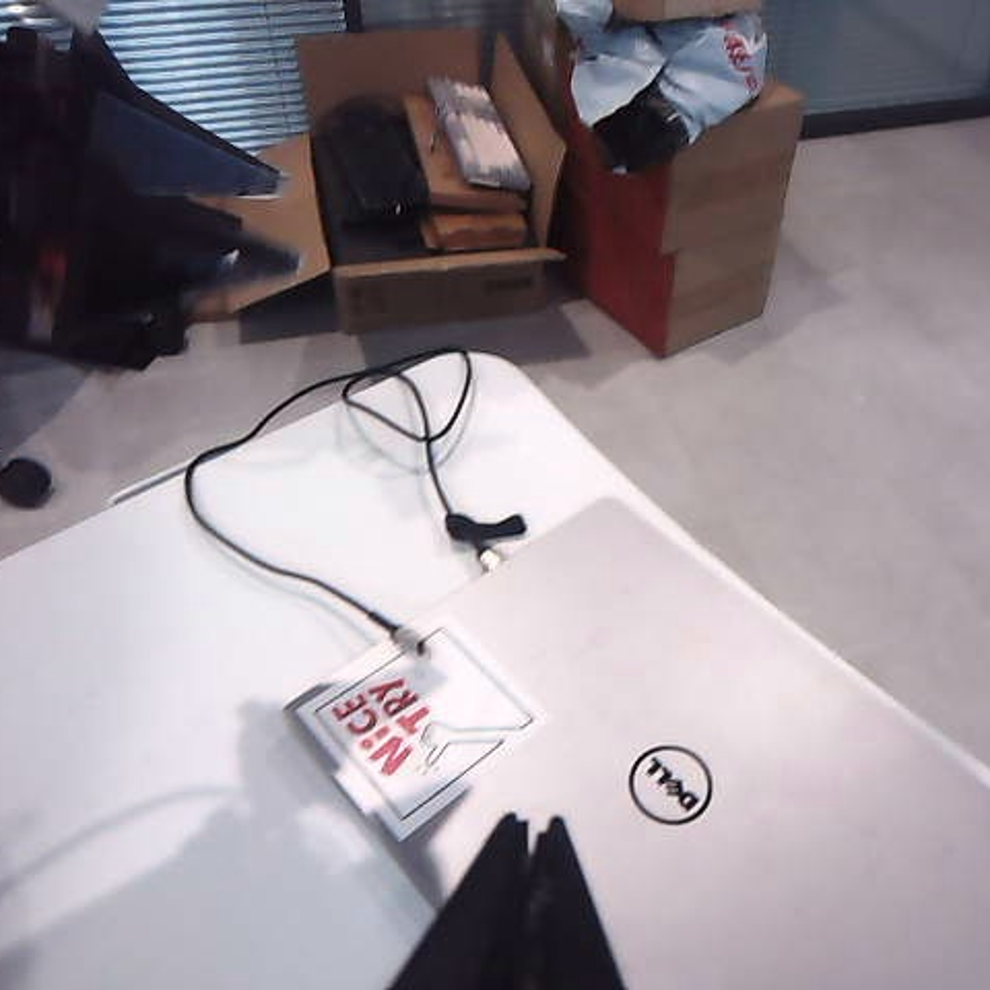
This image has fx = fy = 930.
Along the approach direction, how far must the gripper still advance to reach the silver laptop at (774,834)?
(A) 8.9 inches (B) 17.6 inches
A
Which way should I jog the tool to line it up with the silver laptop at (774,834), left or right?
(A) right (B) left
A
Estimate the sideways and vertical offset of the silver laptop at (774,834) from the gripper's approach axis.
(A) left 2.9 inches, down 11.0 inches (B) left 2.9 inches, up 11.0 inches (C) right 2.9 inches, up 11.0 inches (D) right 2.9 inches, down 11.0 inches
D
